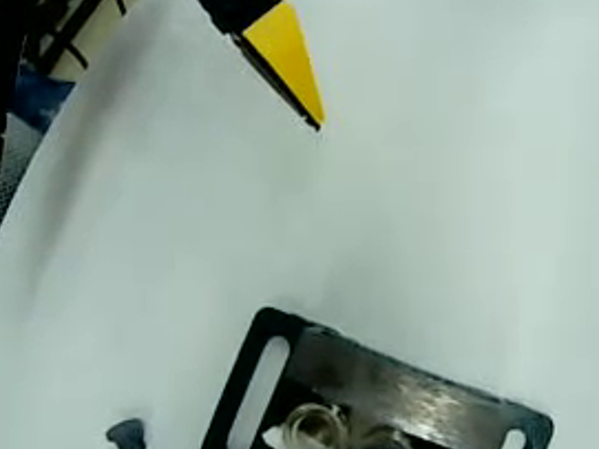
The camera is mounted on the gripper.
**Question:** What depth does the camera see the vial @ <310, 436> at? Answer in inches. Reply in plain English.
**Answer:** The distance from the camera to the vial @ <310, 436> is 5.6 in.

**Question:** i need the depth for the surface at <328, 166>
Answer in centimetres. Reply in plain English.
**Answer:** Along the camera's viewing axis, the surface at <328, 166> is 22.1 cm out.

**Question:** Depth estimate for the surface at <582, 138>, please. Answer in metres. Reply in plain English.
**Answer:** From the viewpoint of this photo, the surface at <582, 138> is 0.201 m away.

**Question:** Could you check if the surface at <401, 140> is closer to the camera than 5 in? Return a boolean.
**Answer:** false

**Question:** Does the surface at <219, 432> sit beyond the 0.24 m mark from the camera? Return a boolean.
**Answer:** false

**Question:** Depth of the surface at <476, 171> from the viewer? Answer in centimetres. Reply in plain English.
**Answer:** The surface at <476, 171> appears at a camera distance of 20.6 cm.

